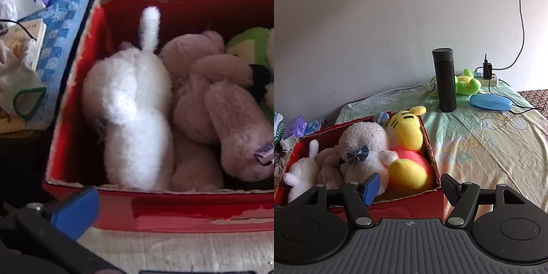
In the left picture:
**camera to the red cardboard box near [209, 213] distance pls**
17.4 centimetres or so.

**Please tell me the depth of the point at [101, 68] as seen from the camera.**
I'd say 22.1 centimetres.

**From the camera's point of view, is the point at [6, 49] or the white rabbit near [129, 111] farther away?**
Farther: the point at [6, 49]

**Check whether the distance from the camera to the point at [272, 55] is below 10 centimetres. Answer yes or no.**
no

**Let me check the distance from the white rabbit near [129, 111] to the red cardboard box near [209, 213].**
Close to 8.3 centimetres.

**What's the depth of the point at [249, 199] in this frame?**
About 16.4 centimetres from the camera.

